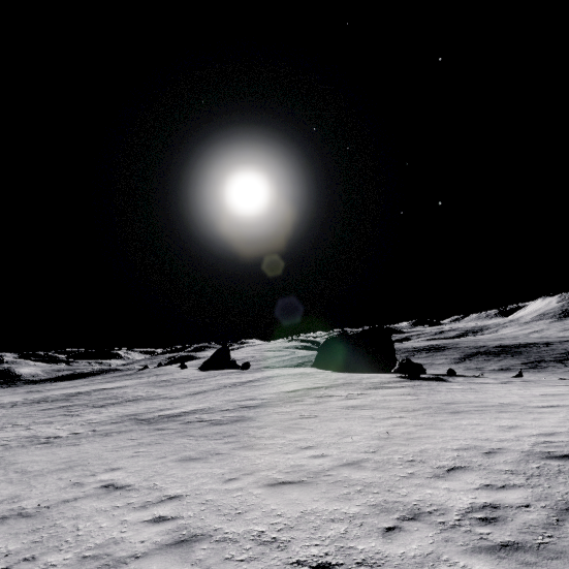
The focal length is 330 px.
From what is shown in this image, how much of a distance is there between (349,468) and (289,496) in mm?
1801

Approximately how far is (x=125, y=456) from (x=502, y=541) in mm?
11183

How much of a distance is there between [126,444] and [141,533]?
9.14 meters

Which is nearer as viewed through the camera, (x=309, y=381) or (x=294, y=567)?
(x=294, y=567)

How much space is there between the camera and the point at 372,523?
4897 mm

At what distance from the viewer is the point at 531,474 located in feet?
19.9

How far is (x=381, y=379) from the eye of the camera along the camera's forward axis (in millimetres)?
26479

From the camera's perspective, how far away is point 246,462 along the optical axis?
8.82 m

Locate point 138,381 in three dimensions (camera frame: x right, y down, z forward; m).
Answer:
(-26.26, 17.86, 58.89)

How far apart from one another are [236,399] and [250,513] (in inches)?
745

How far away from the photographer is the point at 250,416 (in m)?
16.0

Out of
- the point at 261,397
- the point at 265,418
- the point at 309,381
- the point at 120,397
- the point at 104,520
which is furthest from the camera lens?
the point at 120,397

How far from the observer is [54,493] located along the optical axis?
324 inches

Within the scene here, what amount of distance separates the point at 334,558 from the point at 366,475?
2.92 meters

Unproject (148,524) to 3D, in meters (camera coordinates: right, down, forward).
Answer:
(-2.39, 4.22, 5.70)

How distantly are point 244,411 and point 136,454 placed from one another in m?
7.17

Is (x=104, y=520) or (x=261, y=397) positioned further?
(x=261, y=397)

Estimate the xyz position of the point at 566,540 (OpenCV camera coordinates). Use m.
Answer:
(3.41, 3.13, 4.03)

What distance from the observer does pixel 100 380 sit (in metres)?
75.2

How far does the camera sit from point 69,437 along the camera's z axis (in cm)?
1690

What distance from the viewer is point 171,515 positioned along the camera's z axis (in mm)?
5930

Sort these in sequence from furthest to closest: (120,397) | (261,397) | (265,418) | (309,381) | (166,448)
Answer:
(120,397) > (309,381) > (261,397) > (265,418) > (166,448)

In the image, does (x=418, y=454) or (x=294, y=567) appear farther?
(x=418, y=454)
